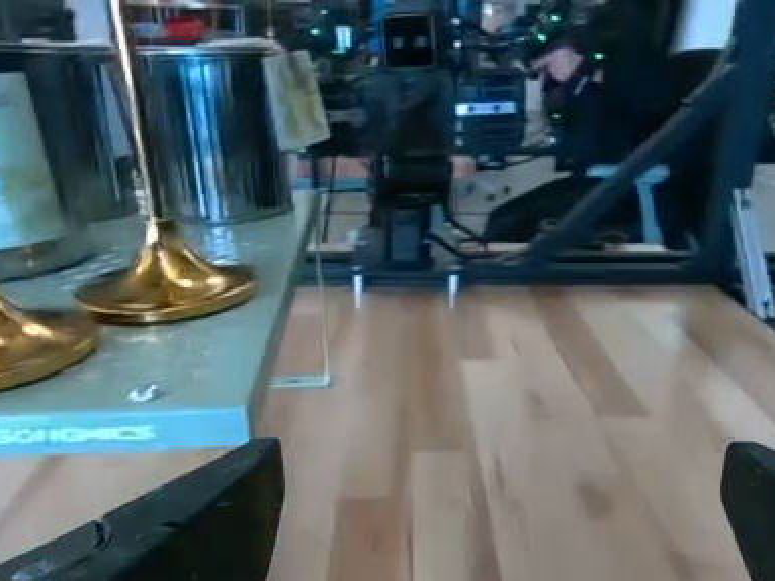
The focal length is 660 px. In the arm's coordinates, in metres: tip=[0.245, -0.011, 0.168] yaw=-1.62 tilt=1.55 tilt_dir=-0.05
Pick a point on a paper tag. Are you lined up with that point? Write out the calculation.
Paper tag: at (296, 108)
Going straight down, the gripper lands: below the picture
Error right in the picture ≈ -0.101 m
Error up in the picture ≈ 0.314 m
Picture right, in the arm's axes = (cos(yaw), sin(yaw)) = (cos(-1.62), sin(-1.62)) = (-0.049, -0.999)
Picture up, in the arm's axes = (-sin(yaw), cos(yaw)) = (0.999, -0.049)
Move = error right · picture right + error up · picture up = -0.101 · (-0.049, -0.999) + 0.314 · (0.999, -0.049) = (0.319, 0.086) m
New position = tip + move = (0.245, -0.011) + (0.319, 0.086) = (0.564, 0.075) m
Length of the move = √(0.319² + 0.086²) = 0.330 m
Lined up (within 0.02 m)? 0.330 ≥ 0.02, so no
